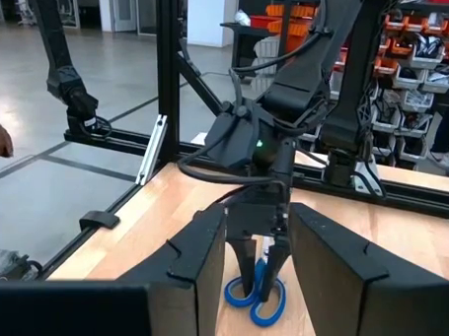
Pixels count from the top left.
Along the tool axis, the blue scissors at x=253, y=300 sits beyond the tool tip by 0.212 m.
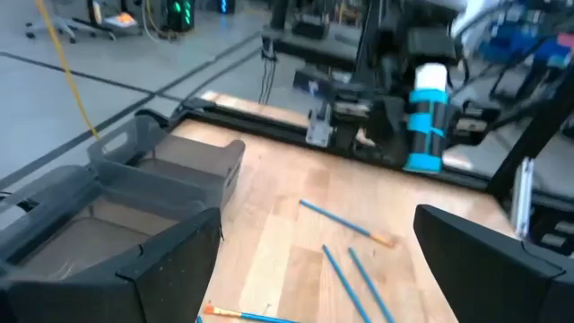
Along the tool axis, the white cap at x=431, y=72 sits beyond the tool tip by 0.211 m.
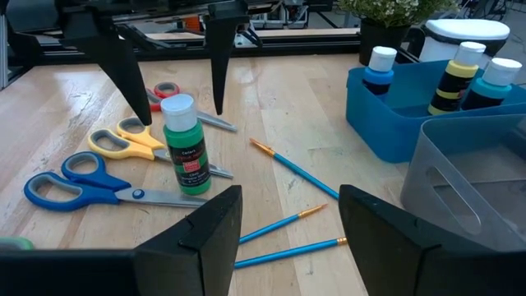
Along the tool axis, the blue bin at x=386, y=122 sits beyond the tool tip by 0.179 m.
